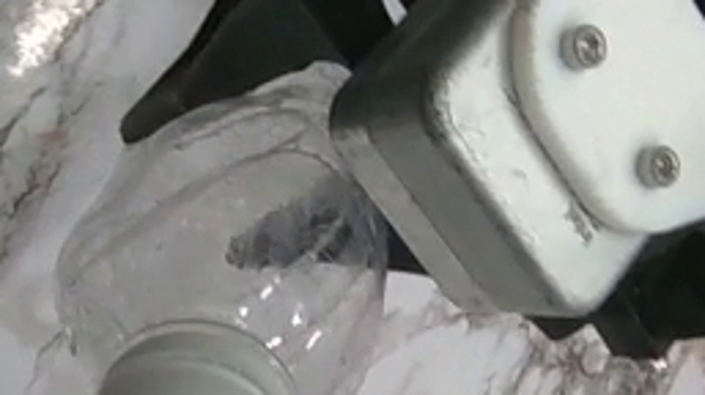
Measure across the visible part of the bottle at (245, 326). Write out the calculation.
Real size ≈ 5.6 cm
Edges: (72, 340), (378, 317)
Apparent size = √((378 - 72)² + (340 - 317)²) = 307 px
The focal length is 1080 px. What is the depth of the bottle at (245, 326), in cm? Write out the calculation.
Distance from the camera = focal length · real size / apparent size = 1080 · 5.6 / 307 = 19.7 cm
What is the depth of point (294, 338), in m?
0.178
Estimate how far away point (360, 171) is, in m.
0.150
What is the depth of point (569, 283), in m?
0.142
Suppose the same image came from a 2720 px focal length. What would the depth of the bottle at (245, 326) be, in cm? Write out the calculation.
Distance from the camera = focal length · real size / apparent size = 2720 · 5.6 / 307 = 49.6 cm
